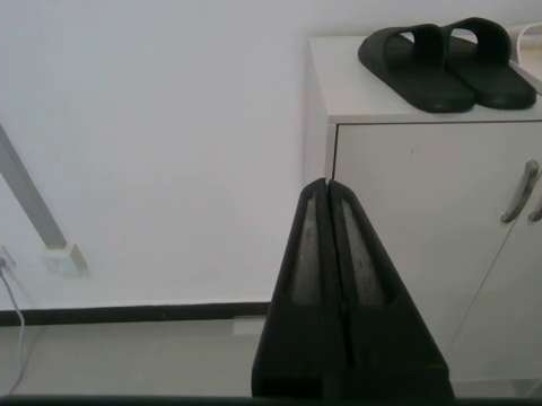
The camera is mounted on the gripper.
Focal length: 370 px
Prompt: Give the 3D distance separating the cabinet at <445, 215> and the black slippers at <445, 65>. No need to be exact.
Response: Roughly 19 cm

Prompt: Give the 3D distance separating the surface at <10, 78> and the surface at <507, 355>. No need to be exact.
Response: Roughly 110 cm

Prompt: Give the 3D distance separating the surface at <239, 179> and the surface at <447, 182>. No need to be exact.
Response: Roughly 46 cm

